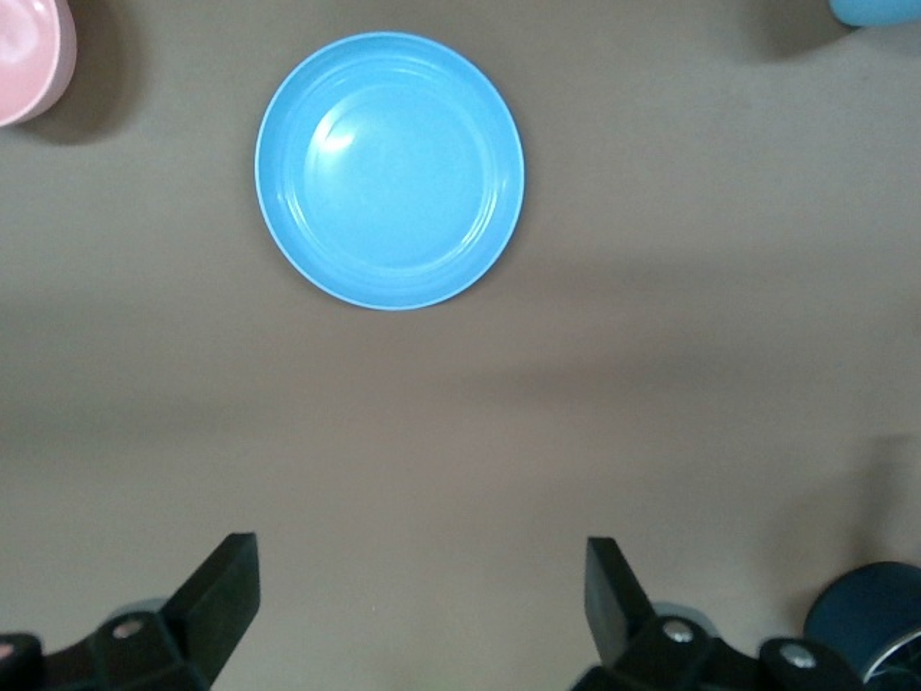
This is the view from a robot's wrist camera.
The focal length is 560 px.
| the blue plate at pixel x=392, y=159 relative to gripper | Left 0.042 meters, up 0.173 meters, forward 0.284 meters. |
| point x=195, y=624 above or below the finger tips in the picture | Below. |
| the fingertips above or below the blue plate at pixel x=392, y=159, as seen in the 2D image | Below. |
